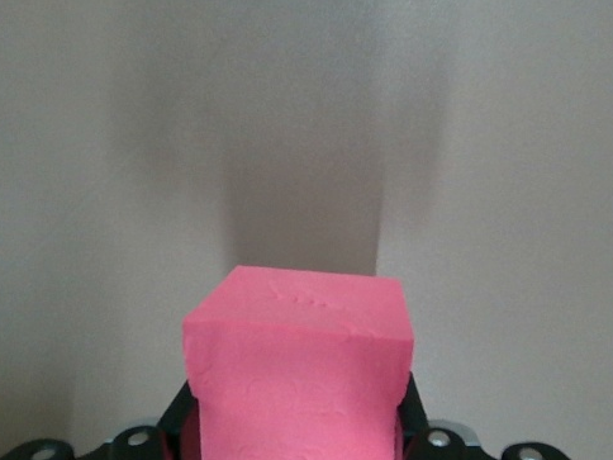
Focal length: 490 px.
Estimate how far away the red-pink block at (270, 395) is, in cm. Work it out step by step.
Physical size ≈ 5.5 cm
Opposite edges: (196, 395), (403, 395)
Size in pixels = 403 - 196 = 207 px
Depth = focal length × physical size / size in pixels = 490 × 5.5 / 207 = 13.0 cm
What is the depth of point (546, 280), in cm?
23.2
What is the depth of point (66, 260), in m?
0.228
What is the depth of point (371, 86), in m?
0.216
